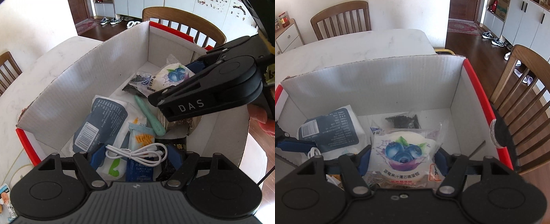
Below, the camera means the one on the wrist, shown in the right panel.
more remote of the box located at [372, 81] and the pale bench located at [349, 46]:
pale bench
viewer distance to the cake pack located at [402, 152] (cm):
11.5
the spot at pixel [451, 10] camera range (cm):
219.0
the spot at pixel [359, 35] distance from lens (cm):
43.9
measured distance the pale bench located at [349, 46] to the box located at [372, 81] (cm):
30.3
range to the spot at pixel [393, 104] (cm):
23.5
the spot at pixel [414, 67] distance to camera (cm):
18.0
dist the cake pack located at [402, 152] to the spot at pixel [297, 190] (cm):
8.4
